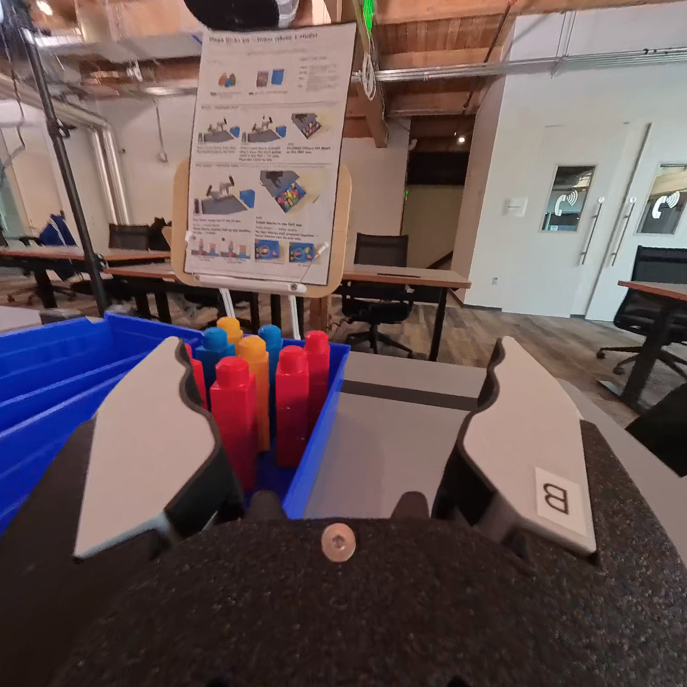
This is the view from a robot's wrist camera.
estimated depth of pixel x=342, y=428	0.394 metres
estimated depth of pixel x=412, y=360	0.630 metres
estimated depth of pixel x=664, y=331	1.717 metres
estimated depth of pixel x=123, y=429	0.074 metres
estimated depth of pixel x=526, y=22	3.318 metres
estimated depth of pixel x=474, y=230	4.332 metres
